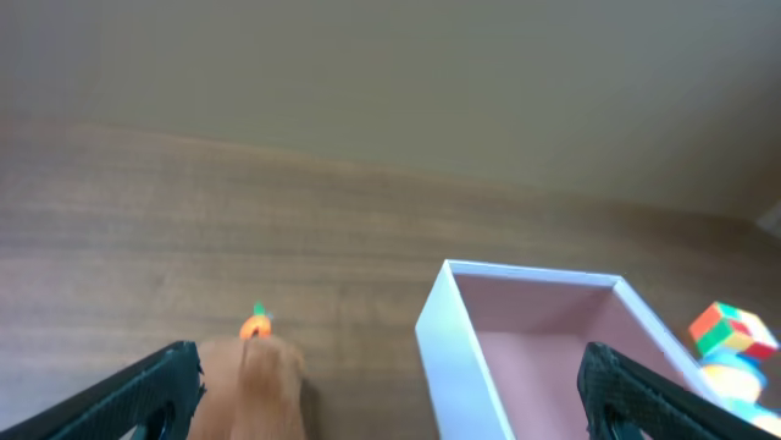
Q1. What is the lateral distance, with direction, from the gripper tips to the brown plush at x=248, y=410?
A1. 7.4 cm left

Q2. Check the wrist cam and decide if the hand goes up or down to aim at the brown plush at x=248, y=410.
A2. Down

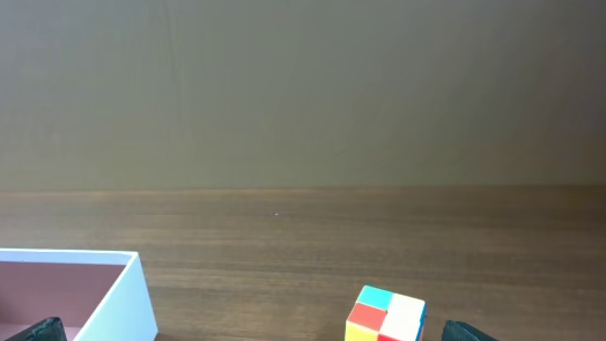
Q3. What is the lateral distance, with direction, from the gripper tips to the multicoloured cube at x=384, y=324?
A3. 9.4 cm right

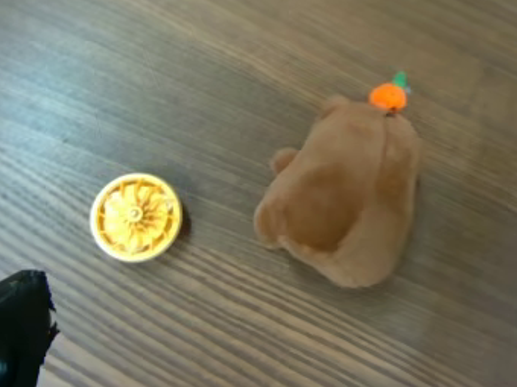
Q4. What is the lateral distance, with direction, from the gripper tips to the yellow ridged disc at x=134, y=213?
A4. 8.9 cm left

